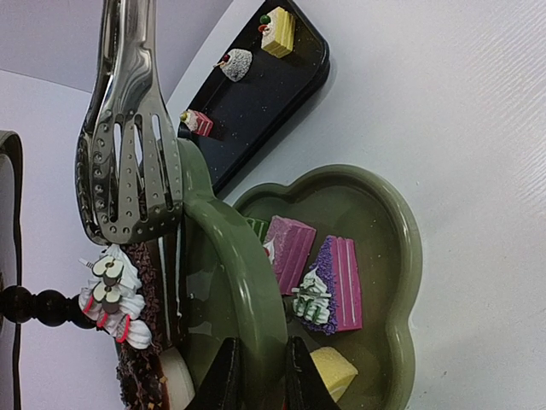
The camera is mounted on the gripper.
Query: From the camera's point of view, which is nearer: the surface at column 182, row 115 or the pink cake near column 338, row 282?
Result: The pink cake near column 338, row 282, I think.
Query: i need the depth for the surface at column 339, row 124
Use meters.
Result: 0.264 meters.
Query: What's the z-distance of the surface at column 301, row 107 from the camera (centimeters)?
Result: 31.1 centimeters from the camera.
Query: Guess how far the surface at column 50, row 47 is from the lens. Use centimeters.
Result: Estimated at 56.5 centimeters.
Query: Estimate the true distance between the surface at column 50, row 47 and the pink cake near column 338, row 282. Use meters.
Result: They're about 0.870 meters apart.
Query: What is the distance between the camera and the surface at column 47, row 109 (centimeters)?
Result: I'd say 60.1 centimeters.
